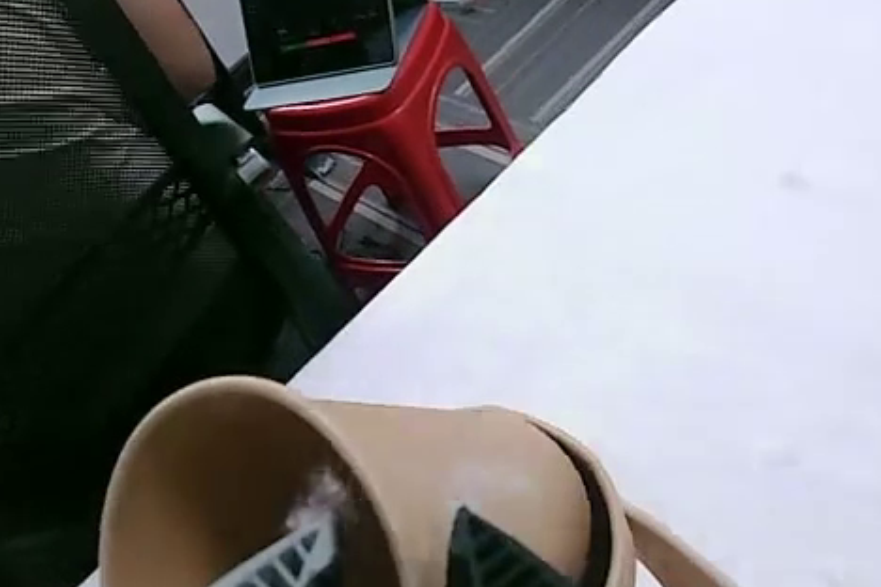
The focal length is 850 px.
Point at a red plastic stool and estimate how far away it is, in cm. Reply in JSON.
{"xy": [384, 126], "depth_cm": 120.2}
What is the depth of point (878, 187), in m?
0.412
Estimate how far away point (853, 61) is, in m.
0.463
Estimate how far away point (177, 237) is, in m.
0.774
